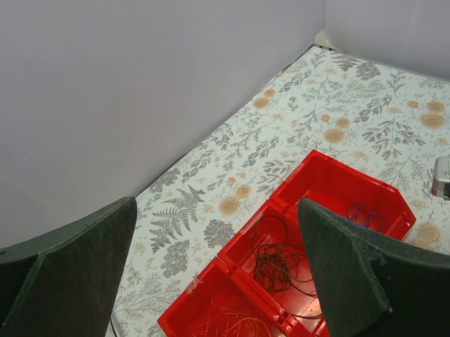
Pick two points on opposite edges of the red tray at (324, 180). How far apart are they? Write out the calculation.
Real span ≈ 18.7 cm
Opposite edges: (290, 175), (407, 230)
Span in the image = √((407 − 290)² + (230 − 175)²) = 129 px
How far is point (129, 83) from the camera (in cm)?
47.3
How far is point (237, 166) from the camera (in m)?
0.593
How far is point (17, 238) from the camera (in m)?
0.477
